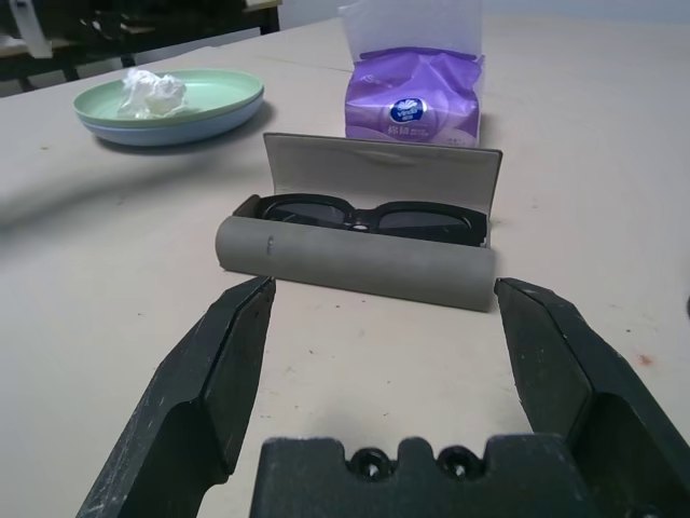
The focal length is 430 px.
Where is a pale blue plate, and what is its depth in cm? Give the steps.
Position in the image: (197, 130)
Edges: (96, 135), (251, 115)
Span in the image = √((251 − 96)² + (135 − 115)²) = 156 px
True span ≈ 14.2 cm
Distance = focal length × true span / span in the image = 430 × 14.2 / 156 = 39.1 cm
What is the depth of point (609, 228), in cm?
26.9
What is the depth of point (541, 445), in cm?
6.1
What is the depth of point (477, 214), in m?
0.234
